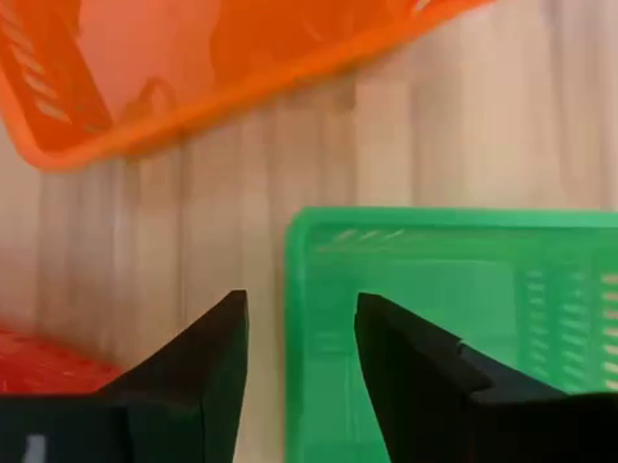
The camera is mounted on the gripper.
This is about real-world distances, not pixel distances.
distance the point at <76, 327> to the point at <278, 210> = 0.08 m
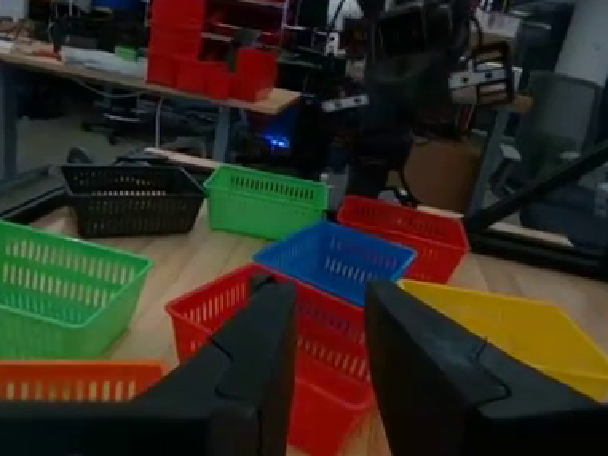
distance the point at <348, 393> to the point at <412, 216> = 0.35 m
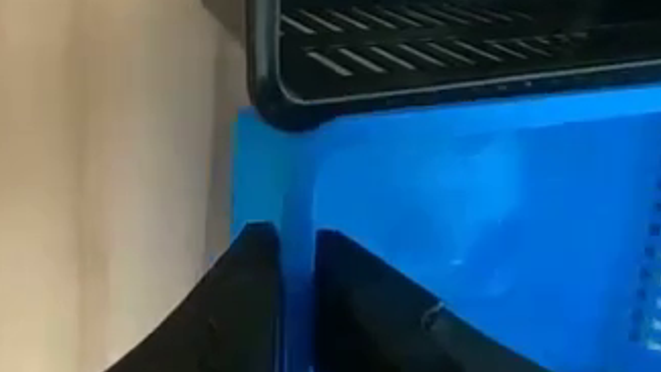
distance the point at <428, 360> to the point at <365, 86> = 0.05 m
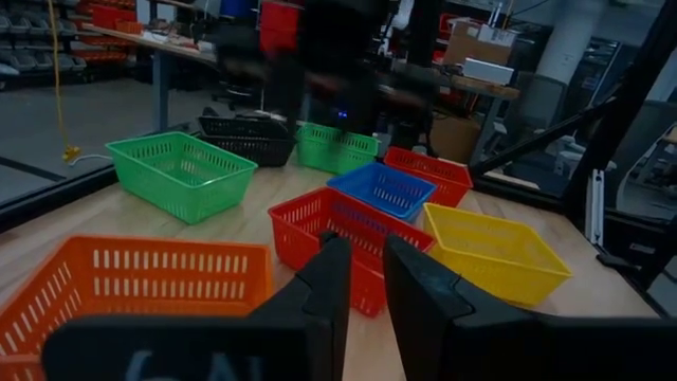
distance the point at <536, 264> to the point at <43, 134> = 3.32 m
